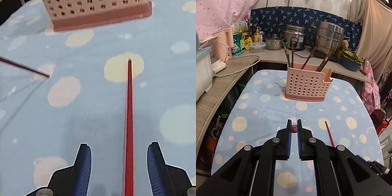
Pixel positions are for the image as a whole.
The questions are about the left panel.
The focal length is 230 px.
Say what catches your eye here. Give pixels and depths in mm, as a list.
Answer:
- bright red chopstick (127, 164): 197 mm

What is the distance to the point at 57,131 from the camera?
252mm

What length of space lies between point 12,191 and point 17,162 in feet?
0.12

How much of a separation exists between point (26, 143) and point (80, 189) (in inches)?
7.17

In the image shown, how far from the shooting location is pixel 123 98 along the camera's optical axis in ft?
0.83

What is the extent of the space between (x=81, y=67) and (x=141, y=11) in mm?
143

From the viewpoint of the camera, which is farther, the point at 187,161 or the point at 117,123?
the point at 117,123

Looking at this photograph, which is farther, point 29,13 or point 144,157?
point 29,13

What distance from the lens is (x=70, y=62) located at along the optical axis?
328mm

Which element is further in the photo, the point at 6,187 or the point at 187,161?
the point at 6,187

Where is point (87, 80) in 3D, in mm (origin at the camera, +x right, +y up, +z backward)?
(-14, 22, -291)

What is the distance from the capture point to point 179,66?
25.8 cm

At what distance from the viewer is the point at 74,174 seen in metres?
0.09

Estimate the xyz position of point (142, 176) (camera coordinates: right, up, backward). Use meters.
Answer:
(0.038, -0.069, -0.187)

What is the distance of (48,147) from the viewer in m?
0.24

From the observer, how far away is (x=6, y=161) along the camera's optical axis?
0.25 meters

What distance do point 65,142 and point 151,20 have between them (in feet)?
0.77

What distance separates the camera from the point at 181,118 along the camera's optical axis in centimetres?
21.3
